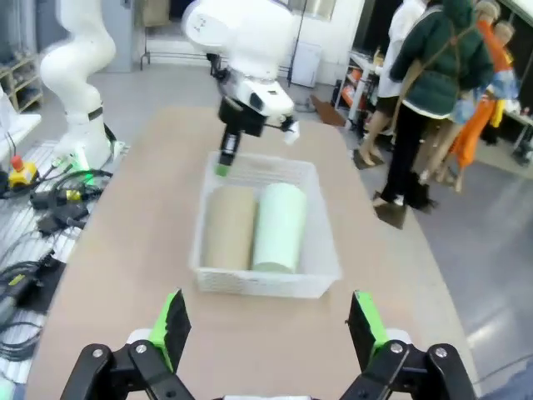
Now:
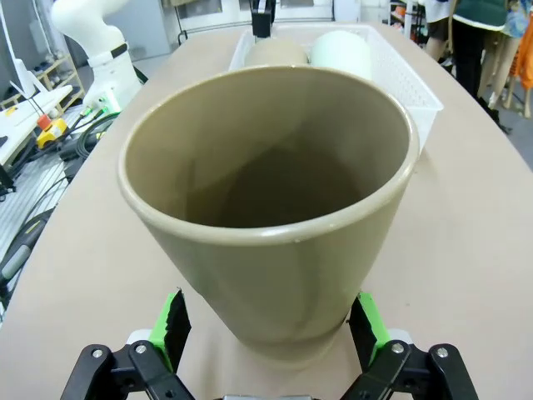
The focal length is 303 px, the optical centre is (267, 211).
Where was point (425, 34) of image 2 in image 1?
[374, 104]
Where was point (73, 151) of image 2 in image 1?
[45, 202]
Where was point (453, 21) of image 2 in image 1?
[401, 105]
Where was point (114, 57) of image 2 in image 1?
[90, 119]
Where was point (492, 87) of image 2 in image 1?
[429, 161]
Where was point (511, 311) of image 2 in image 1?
out of view
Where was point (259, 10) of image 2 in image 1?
[227, 151]
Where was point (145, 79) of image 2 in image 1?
[113, 138]
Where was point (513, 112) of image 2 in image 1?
[444, 186]
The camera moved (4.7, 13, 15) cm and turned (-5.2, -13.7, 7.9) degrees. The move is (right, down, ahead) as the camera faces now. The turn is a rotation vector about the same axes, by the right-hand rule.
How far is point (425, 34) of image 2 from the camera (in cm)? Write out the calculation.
Same point in image 1: (374, 104)
Lens distortion: too large to triangulate
Depth by eye ≈ 208.8 cm
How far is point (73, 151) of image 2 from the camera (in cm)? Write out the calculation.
Same point in image 1: (45, 202)
Lens distortion: too large to triangulate
Depth by eye ≈ 62.9 cm
